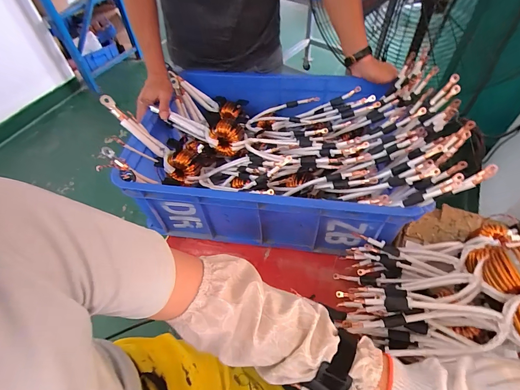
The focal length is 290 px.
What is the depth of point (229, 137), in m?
0.68
